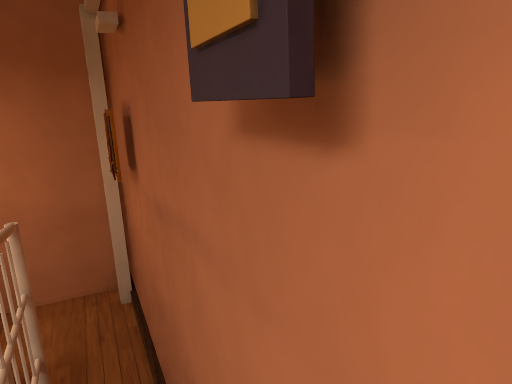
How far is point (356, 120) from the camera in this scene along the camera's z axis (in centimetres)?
44.8

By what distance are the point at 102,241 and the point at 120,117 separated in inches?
67.42

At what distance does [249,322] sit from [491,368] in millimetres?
618

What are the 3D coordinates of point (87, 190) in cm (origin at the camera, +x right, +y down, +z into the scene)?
(-174.2, -1.6, 400.1)

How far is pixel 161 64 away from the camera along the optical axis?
54.14 inches

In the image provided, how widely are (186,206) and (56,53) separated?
10.353 ft

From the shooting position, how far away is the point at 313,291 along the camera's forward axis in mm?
597

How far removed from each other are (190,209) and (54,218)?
3.227 meters

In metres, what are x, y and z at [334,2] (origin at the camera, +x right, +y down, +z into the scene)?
(0.092, -0.223, 0.455)

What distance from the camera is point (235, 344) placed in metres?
1.017

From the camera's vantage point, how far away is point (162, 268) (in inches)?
80.72

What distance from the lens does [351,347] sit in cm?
52.2

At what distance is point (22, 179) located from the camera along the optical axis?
12.270 feet

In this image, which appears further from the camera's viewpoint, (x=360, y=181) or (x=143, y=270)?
(x=143, y=270)

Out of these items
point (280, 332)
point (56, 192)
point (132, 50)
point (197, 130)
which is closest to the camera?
point (280, 332)

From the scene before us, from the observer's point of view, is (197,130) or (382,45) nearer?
(382,45)

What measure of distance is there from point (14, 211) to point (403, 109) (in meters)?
4.214

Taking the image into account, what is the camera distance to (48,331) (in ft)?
11.687

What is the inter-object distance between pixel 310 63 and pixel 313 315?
39.8 centimetres

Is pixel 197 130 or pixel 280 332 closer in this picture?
pixel 280 332

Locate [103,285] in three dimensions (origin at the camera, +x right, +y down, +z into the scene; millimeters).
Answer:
(-1679, 1030, 4262)

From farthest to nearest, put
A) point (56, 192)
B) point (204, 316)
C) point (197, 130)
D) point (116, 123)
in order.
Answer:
point (56, 192) > point (116, 123) > point (204, 316) > point (197, 130)

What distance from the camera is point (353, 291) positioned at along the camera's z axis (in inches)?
19.70
